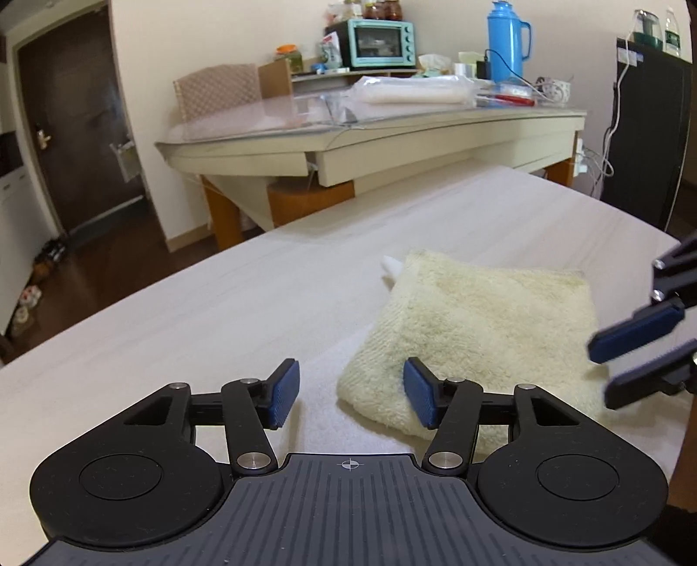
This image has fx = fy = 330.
I'd like to know the distance between the cream towel at (479, 322) and point (97, 388). No need to be exact.
=> 0.26 metres
Could you estimate how far the cream towel at (479, 322) is from the camera? No need to be exact.
=> 0.18 metres
Which is further off, the pale table at (217, 313) or point (434, 344)?
=> the pale table at (217, 313)
Does point (159, 342) lie beyond 0.51 metres of the camera? True or false?
=> false
